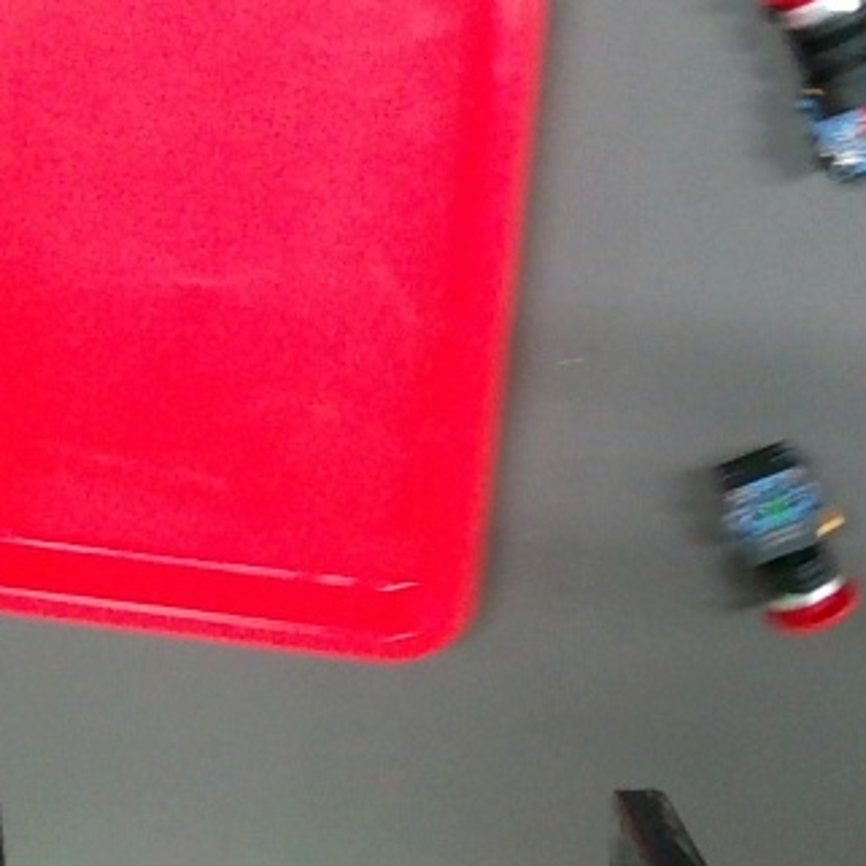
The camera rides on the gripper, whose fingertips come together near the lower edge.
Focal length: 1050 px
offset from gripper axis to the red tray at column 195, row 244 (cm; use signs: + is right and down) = -6.9, -13.3
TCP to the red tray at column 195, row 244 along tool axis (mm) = 297
